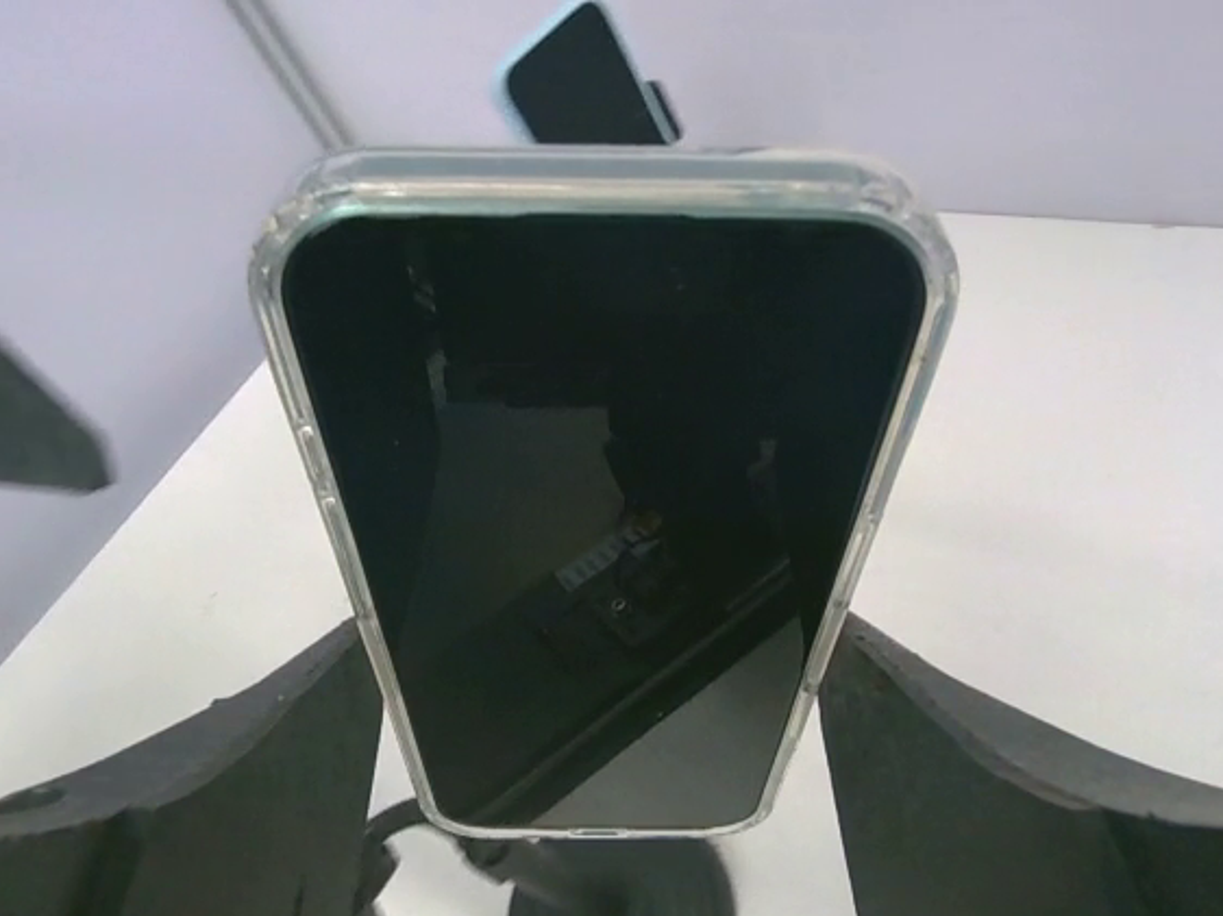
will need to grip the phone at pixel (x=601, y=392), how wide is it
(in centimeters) 7.7 cm
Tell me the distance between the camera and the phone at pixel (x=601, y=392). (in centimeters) 10.4 cm
